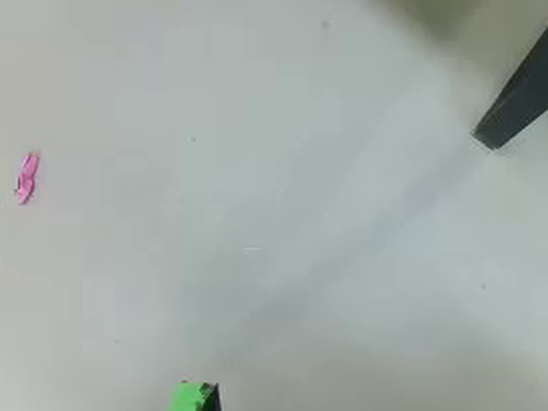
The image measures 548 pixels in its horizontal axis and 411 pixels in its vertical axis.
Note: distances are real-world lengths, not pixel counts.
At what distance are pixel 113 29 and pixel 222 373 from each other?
0.13m

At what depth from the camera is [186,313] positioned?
0.833 feet

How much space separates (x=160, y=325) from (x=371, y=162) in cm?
9.5

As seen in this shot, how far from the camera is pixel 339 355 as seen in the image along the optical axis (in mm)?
251

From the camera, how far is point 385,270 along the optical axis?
0.25m

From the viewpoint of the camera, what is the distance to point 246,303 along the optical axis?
254 mm

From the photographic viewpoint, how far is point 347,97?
0.861ft

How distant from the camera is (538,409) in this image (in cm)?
24.7

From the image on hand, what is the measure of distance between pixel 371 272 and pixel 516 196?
61 mm

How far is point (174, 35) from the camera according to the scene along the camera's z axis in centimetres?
26.6

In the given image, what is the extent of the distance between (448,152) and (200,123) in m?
0.09

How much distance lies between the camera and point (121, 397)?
0.25 metres

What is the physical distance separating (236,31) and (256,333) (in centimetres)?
11.0

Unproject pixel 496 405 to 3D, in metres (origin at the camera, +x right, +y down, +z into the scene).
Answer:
(0.079, 0.073, 0.248)

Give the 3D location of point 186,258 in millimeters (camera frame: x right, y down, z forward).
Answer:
(-31, 19, 256)

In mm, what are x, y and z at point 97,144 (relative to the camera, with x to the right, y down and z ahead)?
(-65, -22, 262)

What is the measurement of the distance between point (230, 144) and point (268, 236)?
36 mm

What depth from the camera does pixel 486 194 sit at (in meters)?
0.26
